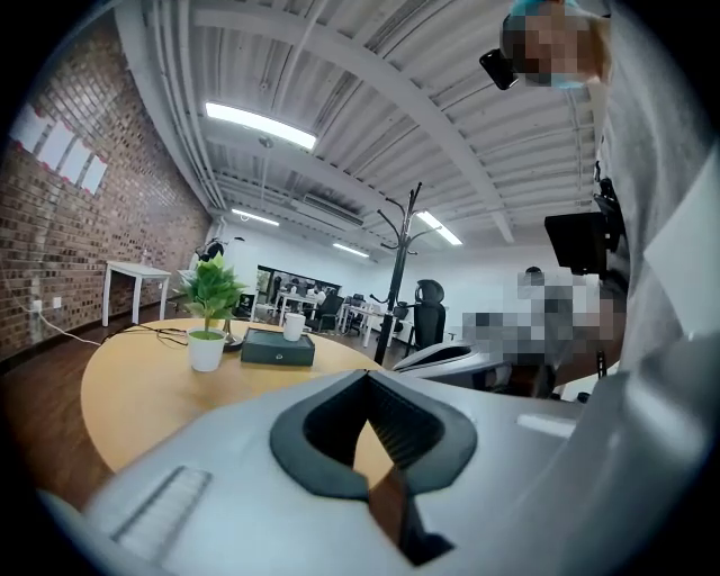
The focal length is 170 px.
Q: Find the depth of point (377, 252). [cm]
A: 563.2 cm or so.
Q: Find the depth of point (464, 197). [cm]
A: 252.7 cm or so.
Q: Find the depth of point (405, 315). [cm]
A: 490.8 cm or so.
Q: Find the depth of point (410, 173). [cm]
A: 233.6 cm or so.
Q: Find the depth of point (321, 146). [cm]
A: 205.6 cm or so.
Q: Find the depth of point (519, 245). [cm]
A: 279.4 cm or so.
